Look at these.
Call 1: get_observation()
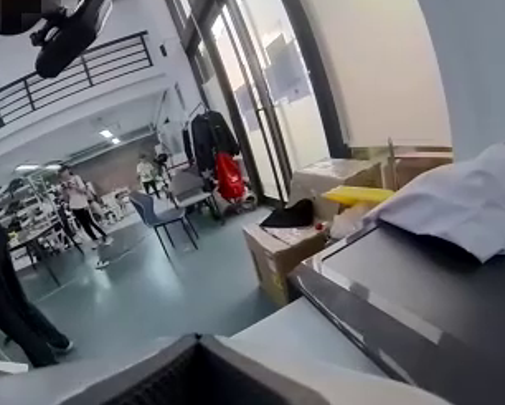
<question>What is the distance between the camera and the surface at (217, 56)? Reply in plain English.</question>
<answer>Relative to the camera, the surface at (217, 56) sits at a depth of 9.1 ft.</answer>
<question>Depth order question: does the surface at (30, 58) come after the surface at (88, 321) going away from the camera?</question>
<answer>yes</answer>
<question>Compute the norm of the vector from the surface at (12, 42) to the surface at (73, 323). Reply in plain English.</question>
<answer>Straight-line distance, the surface at (12, 42) to the surface at (73, 323): 17.6 ft.</answer>
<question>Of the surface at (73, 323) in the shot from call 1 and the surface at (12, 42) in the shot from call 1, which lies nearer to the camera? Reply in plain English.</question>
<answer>Of the two, the surface at (73, 323) in the shot from call 1 and the surface at (12, 42) in the shot from call 1, the one nearest the camera is the surface at (73, 323) in the shot from call 1.</answer>
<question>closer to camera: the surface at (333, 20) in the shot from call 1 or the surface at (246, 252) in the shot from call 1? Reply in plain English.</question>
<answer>Weighing the surface at (333, 20) in the shot from call 1 against the surface at (246, 252) in the shot from call 1 for camera distance, the nearer is the surface at (333, 20) in the shot from call 1.</answer>
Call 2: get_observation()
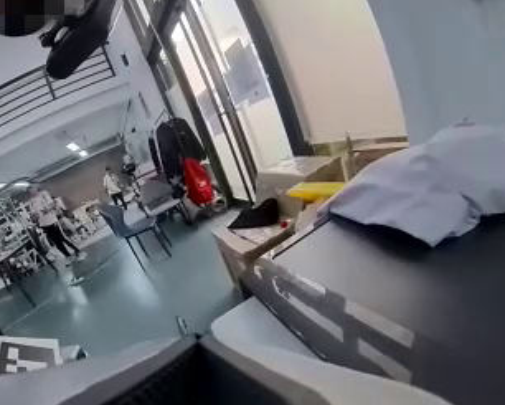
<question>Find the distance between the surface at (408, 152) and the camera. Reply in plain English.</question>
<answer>The surface at (408, 152) appears at a camera distance of 1.1 ft.</answer>
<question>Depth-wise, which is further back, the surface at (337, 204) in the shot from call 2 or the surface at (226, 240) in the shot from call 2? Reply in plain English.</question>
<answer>Of the pair the surface at (337, 204) in the shot from call 2 and the surface at (226, 240) in the shot from call 2, the one farther out is the surface at (226, 240) in the shot from call 2.</answer>
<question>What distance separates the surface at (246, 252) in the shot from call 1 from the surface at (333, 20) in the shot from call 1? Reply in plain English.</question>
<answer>The surface at (246, 252) in the shot from call 1 and the surface at (333, 20) in the shot from call 1 sit about 6.1 ft from each other.</answer>
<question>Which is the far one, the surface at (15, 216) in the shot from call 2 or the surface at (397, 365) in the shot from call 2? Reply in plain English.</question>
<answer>Between the surface at (15, 216) in the shot from call 2 and the surface at (397, 365) in the shot from call 2, the object deeper in the scene is the surface at (15, 216) in the shot from call 2.</answer>
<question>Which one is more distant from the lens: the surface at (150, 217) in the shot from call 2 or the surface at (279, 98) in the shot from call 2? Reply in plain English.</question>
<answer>Seen from the camera, of the surface at (150, 217) in the shot from call 2 and the surface at (279, 98) in the shot from call 2 the further one is the surface at (150, 217) in the shot from call 2.</answer>
